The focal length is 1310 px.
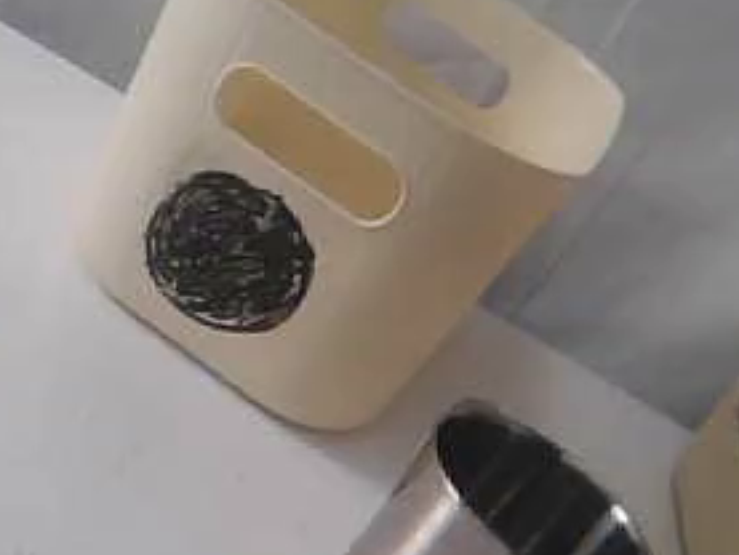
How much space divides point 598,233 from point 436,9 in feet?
0.618

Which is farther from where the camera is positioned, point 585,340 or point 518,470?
point 585,340

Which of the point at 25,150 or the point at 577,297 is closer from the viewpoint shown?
the point at 25,150

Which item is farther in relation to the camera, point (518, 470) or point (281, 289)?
point (281, 289)

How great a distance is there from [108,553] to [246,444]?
10.5 centimetres

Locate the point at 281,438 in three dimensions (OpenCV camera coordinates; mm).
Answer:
(-35, 64, 517)

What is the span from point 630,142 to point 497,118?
4.76 inches

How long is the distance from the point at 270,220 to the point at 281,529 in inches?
4.49

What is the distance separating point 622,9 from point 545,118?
0.118 metres

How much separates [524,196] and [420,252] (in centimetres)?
4.1

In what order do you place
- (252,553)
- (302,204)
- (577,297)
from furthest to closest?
1. (577,297)
2. (302,204)
3. (252,553)

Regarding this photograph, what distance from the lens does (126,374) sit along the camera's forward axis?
492 millimetres

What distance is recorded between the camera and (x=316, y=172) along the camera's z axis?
48.6 centimetres

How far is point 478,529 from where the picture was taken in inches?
15.26

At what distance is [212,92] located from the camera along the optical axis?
47.7 centimetres

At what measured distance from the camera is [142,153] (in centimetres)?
49.9

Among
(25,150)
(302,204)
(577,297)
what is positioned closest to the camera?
(302,204)

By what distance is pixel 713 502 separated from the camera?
2.040ft

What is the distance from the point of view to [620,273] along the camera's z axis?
2.650ft

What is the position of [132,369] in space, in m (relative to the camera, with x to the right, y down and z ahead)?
(-0.091, 0.035, 0.497)

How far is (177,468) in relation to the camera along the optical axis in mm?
461

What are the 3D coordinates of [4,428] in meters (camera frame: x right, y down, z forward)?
(-0.121, 0.050, 0.424)

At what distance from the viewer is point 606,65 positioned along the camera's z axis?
762mm
